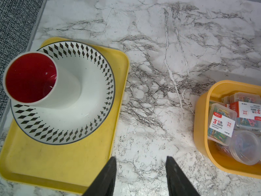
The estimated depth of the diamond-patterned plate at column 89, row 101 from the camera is 0.256 m.
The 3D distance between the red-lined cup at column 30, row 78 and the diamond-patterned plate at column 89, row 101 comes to 0.107 m.
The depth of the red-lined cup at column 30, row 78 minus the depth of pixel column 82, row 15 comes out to -0.093 m.
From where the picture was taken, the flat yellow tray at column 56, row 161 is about 0.244 m away.
